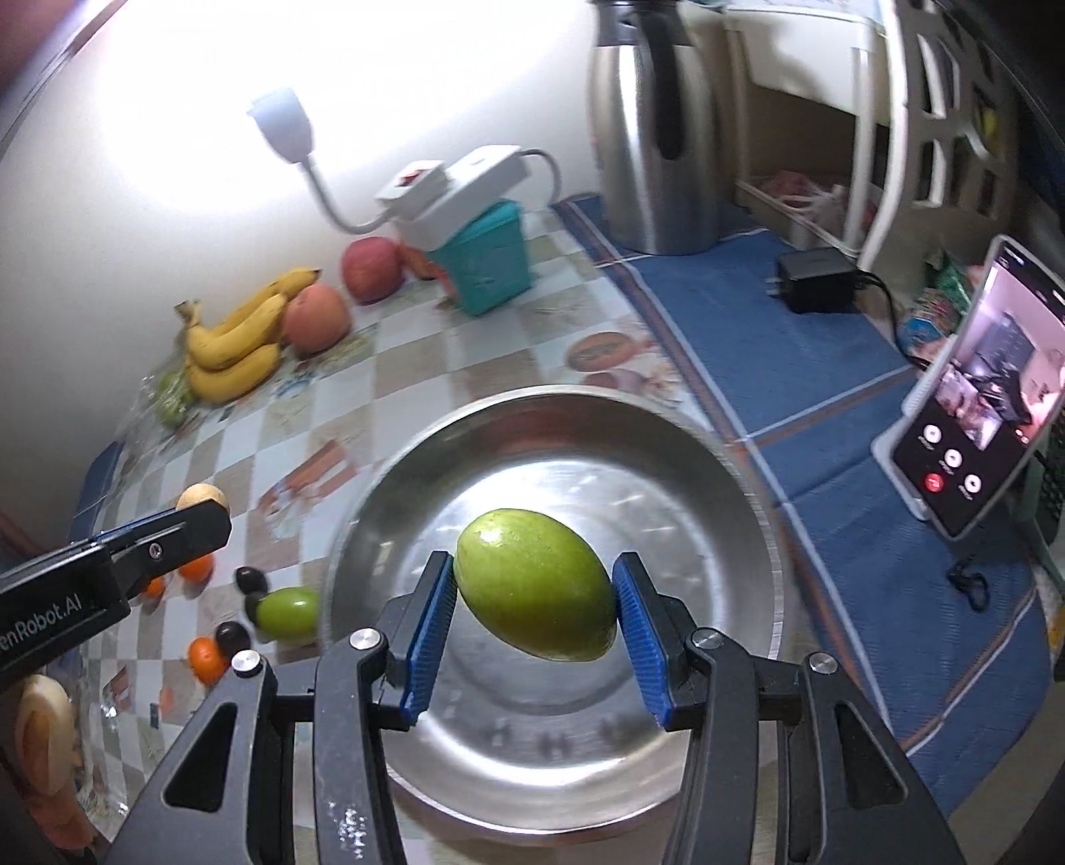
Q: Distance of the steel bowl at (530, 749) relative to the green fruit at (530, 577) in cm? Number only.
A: 12.6
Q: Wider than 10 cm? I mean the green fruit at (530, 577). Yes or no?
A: No.
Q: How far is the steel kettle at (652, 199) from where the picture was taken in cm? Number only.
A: 30.9
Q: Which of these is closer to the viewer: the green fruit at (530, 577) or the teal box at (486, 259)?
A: green fruit
